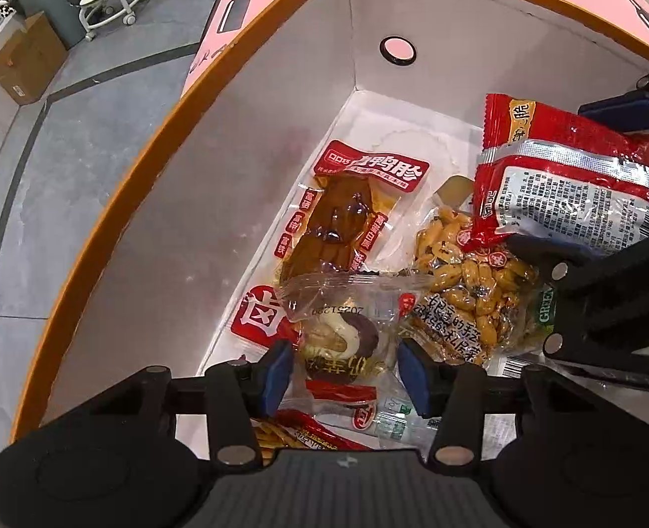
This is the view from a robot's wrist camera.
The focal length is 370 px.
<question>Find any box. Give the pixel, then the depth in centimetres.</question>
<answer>column 266, row 136, 16.6 centimetres</answer>
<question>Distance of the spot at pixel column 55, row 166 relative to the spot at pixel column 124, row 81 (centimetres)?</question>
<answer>31.4 centimetres.</answer>
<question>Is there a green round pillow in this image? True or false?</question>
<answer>False.</answer>
